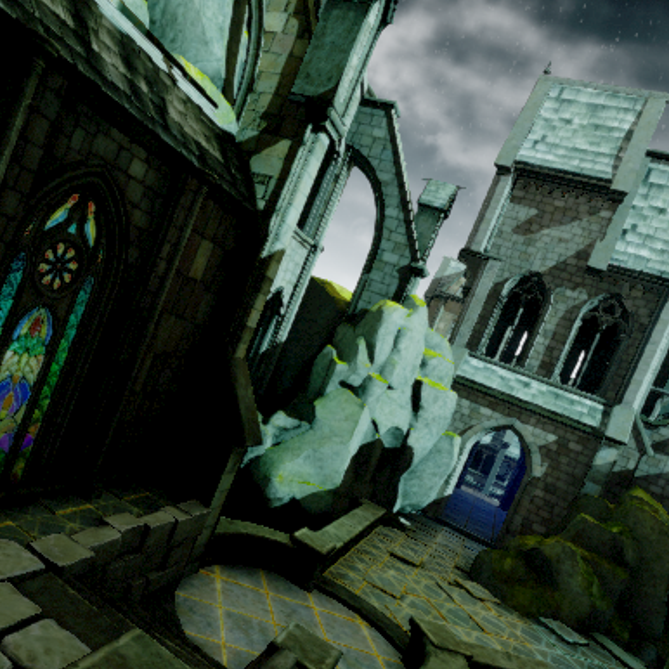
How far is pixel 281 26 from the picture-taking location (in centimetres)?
1158

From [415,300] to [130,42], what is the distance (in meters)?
15.5

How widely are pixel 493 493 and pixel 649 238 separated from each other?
2767 cm

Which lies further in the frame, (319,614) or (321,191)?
(321,191)

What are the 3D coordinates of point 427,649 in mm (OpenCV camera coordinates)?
(1672, 5930, 10535)

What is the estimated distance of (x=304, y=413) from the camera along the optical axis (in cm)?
2071

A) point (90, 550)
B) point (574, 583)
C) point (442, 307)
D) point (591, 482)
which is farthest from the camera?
point (442, 307)

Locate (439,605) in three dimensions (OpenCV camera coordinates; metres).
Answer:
(2.71, 7.31, 15.13)

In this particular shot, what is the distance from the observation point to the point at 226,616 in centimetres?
1007

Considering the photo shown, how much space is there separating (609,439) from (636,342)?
4350 millimetres

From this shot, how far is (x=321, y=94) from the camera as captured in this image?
1093 centimetres

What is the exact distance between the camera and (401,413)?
21534 millimetres

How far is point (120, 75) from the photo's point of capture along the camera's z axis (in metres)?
7.40

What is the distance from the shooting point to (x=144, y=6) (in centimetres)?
1132

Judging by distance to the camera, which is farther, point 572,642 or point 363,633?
point 572,642

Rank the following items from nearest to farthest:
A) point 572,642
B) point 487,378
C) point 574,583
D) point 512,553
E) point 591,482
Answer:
point 572,642, point 574,583, point 512,553, point 591,482, point 487,378

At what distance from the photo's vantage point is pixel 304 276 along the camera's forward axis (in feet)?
77.1

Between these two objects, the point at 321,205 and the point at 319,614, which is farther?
the point at 321,205

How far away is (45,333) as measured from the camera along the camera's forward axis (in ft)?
28.2

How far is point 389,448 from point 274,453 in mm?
4737

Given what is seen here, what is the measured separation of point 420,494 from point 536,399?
6.52 m

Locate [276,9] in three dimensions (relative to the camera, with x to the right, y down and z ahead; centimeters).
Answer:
(-128, -669, 1168)

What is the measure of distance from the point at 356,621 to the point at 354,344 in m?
10.3
